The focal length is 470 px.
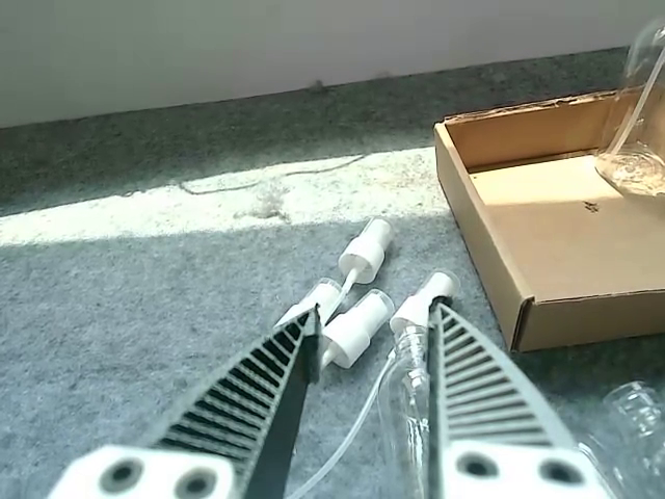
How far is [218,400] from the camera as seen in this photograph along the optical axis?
0.097 m

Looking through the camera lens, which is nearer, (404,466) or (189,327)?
(404,466)

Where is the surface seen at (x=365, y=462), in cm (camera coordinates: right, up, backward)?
(1.4, -9.3, -20.5)

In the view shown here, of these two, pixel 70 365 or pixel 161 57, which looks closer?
pixel 70 365

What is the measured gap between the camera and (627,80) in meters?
0.266

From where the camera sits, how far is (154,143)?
0.416 m

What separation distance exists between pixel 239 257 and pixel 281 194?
0.063 meters

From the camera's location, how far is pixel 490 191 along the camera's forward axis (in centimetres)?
31.0

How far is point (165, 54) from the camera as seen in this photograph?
0.428 meters

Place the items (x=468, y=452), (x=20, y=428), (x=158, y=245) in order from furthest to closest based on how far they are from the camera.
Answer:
(x=158, y=245) → (x=20, y=428) → (x=468, y=452)

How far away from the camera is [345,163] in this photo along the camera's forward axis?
35.7 centimetres

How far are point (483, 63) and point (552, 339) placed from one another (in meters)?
0.303

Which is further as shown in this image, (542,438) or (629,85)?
(629,85)

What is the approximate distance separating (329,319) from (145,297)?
0.122 m

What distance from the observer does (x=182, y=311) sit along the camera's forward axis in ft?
0.915

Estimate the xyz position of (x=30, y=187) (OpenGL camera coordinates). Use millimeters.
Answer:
(-253, 51, -395)

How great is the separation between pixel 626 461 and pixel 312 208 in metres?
0.223

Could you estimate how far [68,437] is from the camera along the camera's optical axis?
0.764 ft

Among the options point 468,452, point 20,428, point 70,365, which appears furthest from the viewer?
point 70,365

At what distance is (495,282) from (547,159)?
0.137 m

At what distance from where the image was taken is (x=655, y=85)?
25.6cm

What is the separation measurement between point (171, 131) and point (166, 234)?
0.139 meters

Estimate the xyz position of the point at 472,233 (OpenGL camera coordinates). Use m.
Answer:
(0.077, 0.009, -0.259)
